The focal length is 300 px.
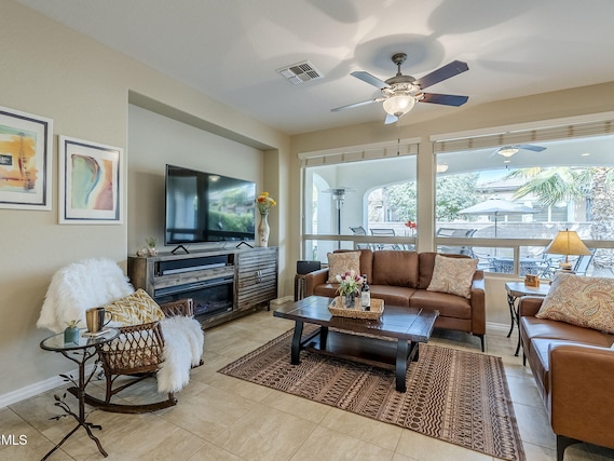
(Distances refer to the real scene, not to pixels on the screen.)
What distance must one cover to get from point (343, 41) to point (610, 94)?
315cm

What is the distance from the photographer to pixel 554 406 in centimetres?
165

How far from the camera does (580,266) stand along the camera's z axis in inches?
149

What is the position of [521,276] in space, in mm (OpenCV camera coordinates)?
(2720, 589, 3986)

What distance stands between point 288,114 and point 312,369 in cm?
340

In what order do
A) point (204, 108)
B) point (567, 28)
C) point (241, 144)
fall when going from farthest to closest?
1. point (241, 144)
2. point (204, 108)
3. point (567, 28)

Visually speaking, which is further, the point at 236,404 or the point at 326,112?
the point at 326,112

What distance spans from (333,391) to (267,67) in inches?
121

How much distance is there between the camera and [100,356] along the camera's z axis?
77.3 inches

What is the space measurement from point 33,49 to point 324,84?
8.57 ft

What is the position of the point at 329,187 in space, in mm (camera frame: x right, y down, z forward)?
(390, -773, 5448)

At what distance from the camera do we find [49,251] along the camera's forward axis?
2333 mm

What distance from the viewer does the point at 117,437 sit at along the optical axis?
1.79 meters

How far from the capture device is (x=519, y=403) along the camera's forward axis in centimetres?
228

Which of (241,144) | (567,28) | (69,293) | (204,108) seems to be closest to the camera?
(69,293)

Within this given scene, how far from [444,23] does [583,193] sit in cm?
284

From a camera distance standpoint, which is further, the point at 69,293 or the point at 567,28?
the point at 567,28

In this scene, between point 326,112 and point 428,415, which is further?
point 326,112

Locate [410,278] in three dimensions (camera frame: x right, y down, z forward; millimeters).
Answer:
(1366, 631, 4103)

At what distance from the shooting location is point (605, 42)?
2.76 m

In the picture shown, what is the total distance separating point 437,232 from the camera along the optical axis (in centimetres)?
446

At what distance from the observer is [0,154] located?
207cm

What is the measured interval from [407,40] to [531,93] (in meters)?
2.11
